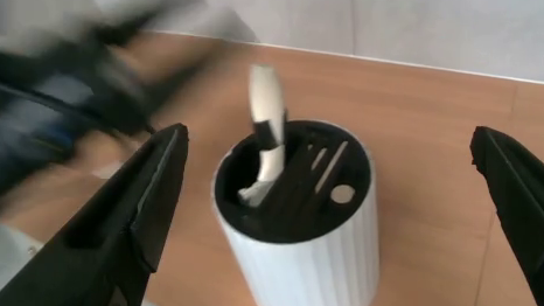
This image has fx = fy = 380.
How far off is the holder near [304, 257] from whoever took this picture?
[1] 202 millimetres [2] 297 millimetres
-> 2
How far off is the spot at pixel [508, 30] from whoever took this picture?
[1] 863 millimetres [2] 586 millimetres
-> 2
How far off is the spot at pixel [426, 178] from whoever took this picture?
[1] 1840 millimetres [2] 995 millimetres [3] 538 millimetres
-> 3
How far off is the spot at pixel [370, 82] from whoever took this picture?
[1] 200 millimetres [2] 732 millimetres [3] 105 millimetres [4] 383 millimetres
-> 2
